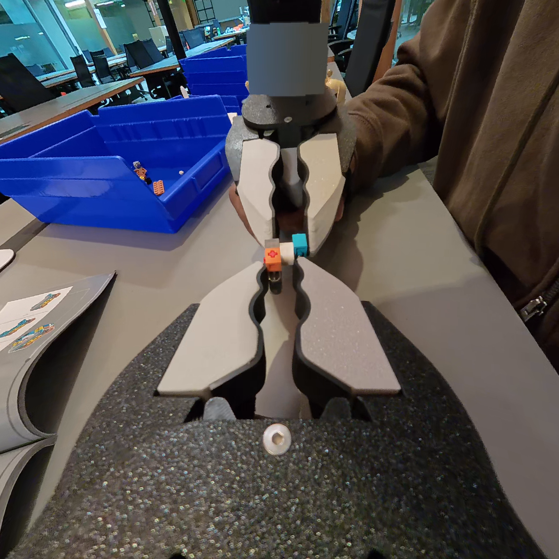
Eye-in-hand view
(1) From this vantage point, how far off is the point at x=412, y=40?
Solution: Approximately 29.7 centimeters
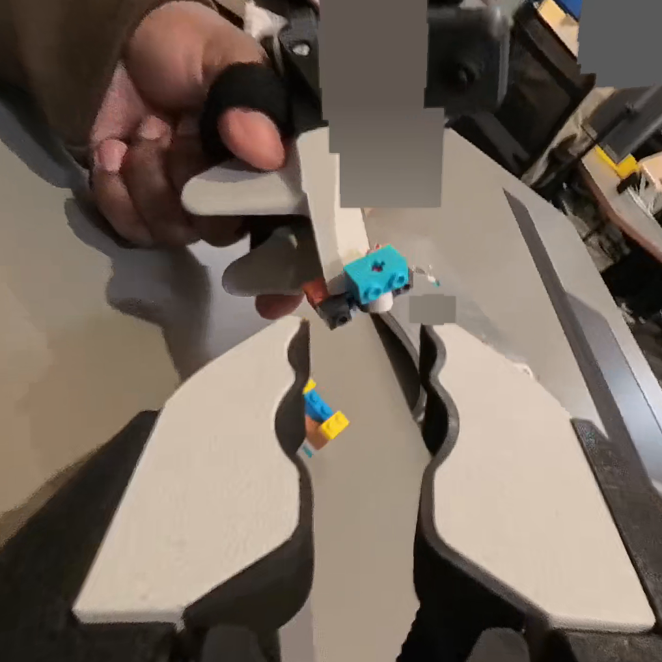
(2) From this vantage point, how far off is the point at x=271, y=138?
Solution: Approximately 18.0 centimeters
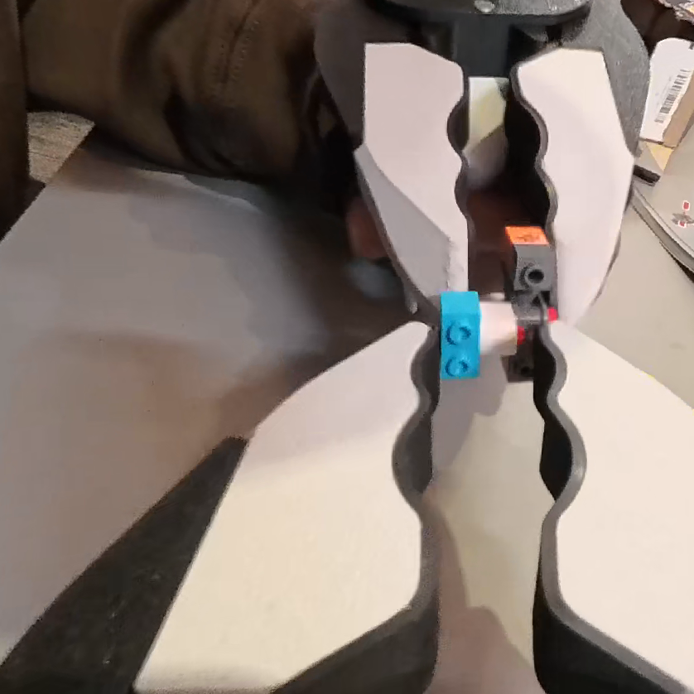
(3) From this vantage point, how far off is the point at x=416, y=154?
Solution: Approximately 16.4 centimeters
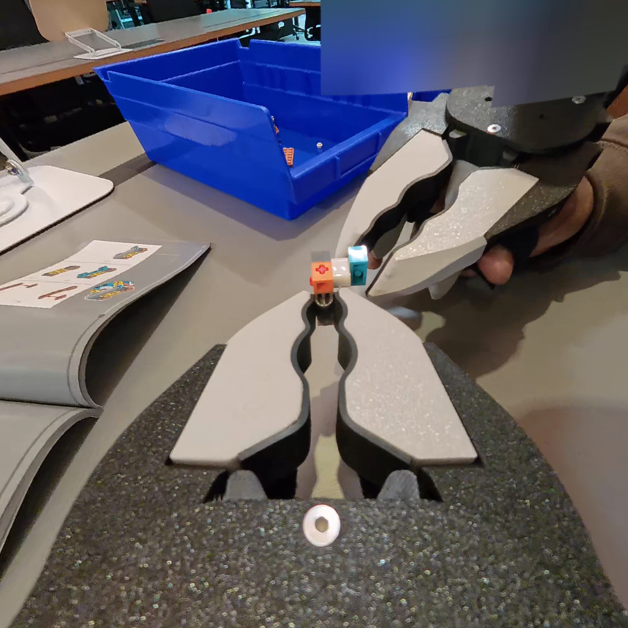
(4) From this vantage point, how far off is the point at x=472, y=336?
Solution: Approximately 20.8 centimeters
